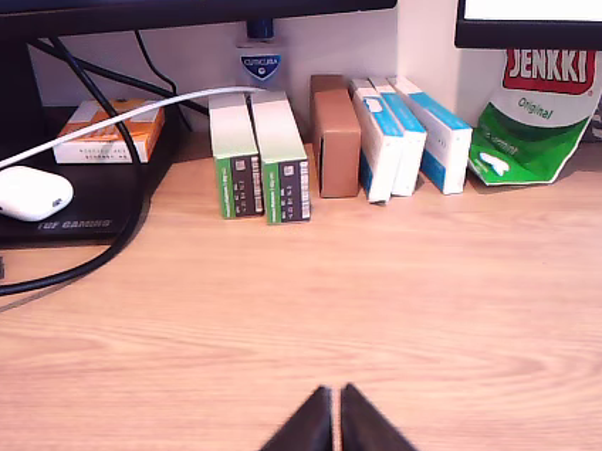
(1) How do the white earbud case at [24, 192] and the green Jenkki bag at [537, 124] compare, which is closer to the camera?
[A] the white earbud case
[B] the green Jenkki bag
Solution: [A]
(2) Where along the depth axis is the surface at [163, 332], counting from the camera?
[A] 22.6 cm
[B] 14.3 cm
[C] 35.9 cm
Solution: [C]
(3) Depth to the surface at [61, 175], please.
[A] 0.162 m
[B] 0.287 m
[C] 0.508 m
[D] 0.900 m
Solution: [C]
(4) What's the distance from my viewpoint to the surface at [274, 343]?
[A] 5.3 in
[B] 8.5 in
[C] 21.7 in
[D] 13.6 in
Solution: [D]
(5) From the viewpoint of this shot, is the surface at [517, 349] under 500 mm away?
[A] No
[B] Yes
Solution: [B]
